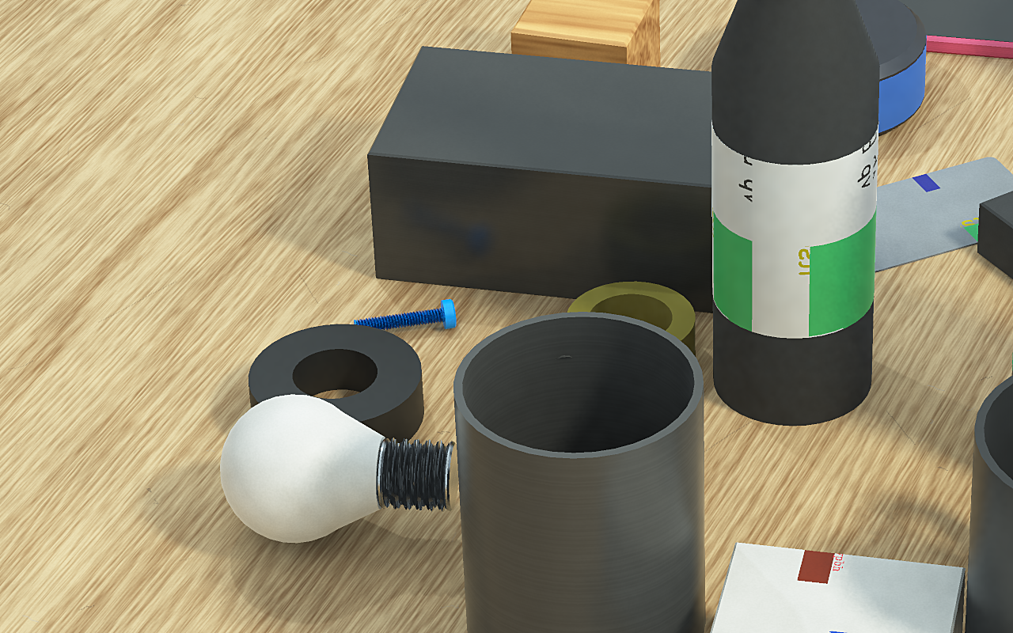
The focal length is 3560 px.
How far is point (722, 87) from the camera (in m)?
1.261
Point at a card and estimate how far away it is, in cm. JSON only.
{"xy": [935, 211], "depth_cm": 144.0}
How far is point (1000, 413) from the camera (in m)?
1.164
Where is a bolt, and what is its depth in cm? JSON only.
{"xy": [415, 318], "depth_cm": 138.0}
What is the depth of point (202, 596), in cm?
125.5
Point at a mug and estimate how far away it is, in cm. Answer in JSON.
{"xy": [582, 508], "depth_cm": 115.5}
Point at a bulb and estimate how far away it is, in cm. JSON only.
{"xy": [325, 470], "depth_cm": 124.8}
